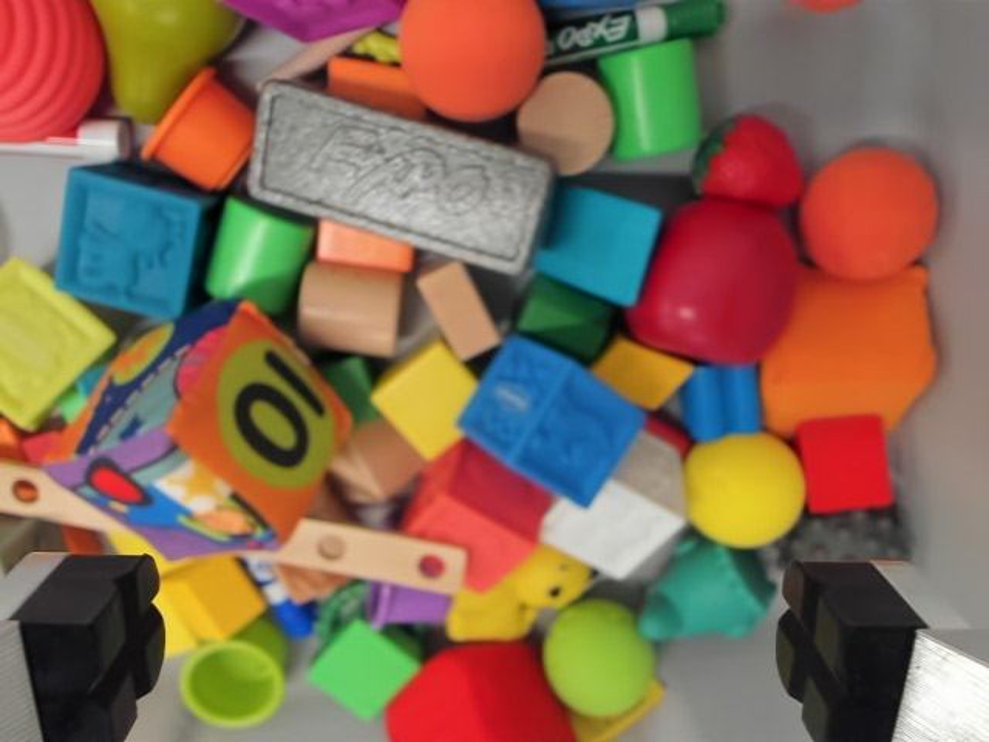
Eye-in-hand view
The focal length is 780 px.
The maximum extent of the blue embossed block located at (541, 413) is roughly 3.0 inches.
